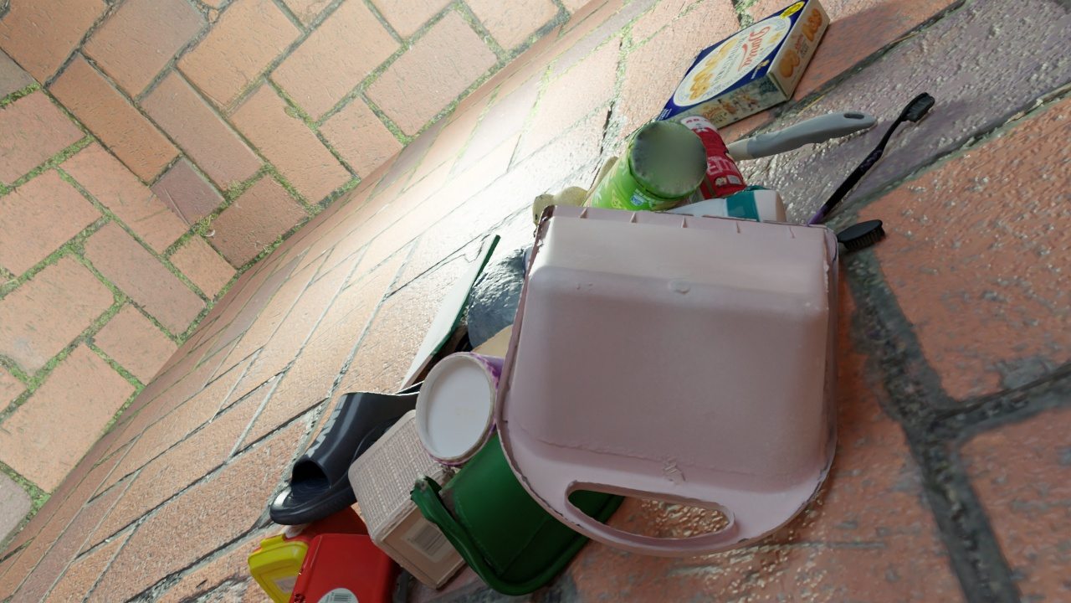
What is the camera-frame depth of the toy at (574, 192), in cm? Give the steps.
Opposite edges: (531, 208), (616, 162)
Actual size parallel to the image plane ~ 12.3 cm
Size in the image = sqrt((616 - 531)**2 + (208 - 162)**2) = 97 px
Focal length ~ 770 px
Depth = focal length * actual size / size in the image = 770 * 12.3 / 97 = 97.6 cm
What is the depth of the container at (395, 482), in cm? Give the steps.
Opposite edges: (372, 444), (456, 573)
Actual size parallel to the image plane ~ 12.8 cm
Size in the image = sqrt((456 - 372)**2 + (573 - 444)**2) = 154 px
Depth = focal length * actual size / size in the image = 770 * 12.8 / 154 = 64.0 cm
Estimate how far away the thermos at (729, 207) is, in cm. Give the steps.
Opposite edges: (525, 250), (782, 202)
Actual size parallel to the image plane ~ 22.7 cm
Size in the image = sqrt((782 - 525)**2 + (250 - 202)**2) = 261 px
Depth = focal length * actual size / size in the image = 770 * 22.7 / 261 = 67.0 cm
